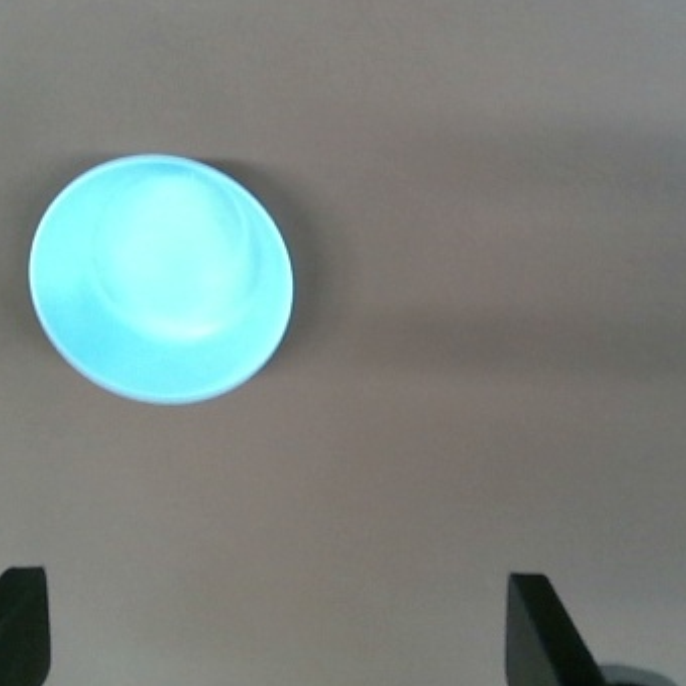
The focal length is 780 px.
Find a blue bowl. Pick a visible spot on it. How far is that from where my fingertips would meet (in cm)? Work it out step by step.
Where the fingertips would meet: pixel (284, 590), depth: about 16.4 cm
Blue bowl: pixel (162, 283), depth: about 40.3 cm
Ahead = object depth - fingertip depth = 40.3 - 16.4 = 23.9 cm
Right of the fingertips: about -7.9 cm
Down from the fingertips: about -7.1 cm
Distance = sqrt(ahead^2 + right^2 + down^2) = sqrt(23.9^2 + (-7.9)^2 + (-7.1)^2) = 26.2 cm
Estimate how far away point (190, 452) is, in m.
0.443
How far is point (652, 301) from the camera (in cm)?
42.0
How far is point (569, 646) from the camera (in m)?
0.119
